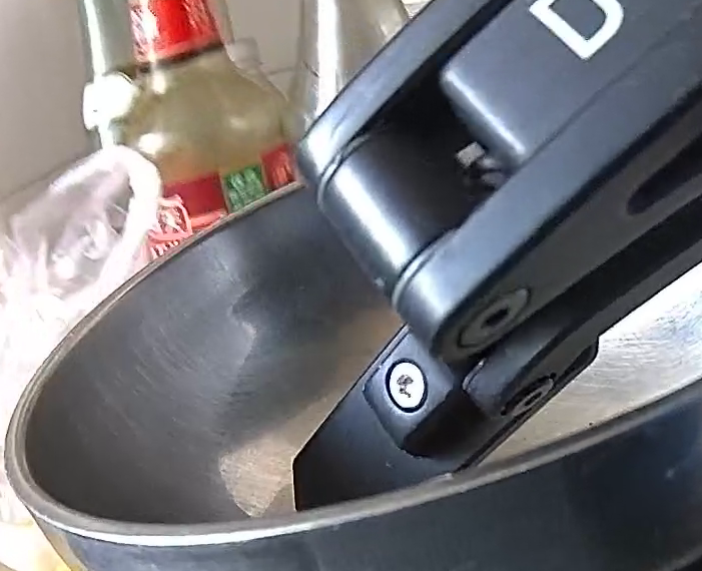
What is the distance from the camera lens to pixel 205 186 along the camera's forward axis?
0.853 ft

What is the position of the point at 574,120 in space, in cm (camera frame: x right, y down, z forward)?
(1.3, -1.1, 4.4)

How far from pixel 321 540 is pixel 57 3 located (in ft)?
1.390

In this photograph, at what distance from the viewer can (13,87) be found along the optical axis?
1.219ft

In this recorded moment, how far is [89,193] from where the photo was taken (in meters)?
0.222

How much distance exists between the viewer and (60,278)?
0.214m

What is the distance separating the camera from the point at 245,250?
0.144 m

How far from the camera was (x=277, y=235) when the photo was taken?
14.6 cm

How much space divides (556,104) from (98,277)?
0.182m

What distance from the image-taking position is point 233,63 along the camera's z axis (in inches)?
10.78

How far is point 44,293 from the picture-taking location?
213 millimetres

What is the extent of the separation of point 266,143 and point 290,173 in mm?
15

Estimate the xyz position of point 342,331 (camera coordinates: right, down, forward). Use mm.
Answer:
(-2, 9, 151)

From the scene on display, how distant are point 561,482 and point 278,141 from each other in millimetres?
233

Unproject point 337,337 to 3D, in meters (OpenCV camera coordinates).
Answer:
(-0.003, 0.010, 0.150)

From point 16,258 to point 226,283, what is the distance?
12.4 centimetres

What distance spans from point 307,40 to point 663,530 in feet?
0.751

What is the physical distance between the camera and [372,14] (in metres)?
0.250
